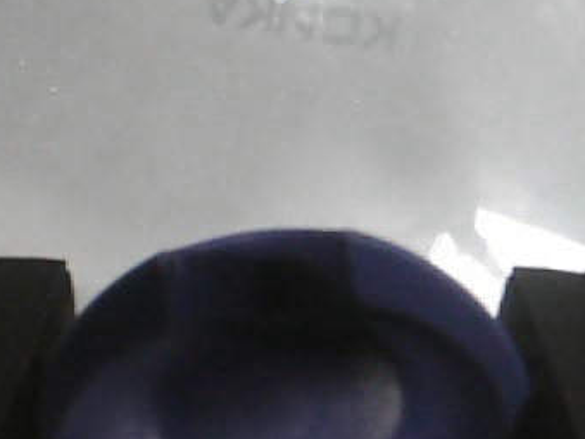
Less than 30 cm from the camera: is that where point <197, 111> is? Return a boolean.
True
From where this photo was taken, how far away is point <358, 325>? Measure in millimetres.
137 mm
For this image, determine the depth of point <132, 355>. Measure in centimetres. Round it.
14 cm
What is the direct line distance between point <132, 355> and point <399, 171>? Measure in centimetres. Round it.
6 cm
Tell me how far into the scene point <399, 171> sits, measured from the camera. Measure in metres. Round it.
0.15 m
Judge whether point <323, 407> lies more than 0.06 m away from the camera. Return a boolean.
True
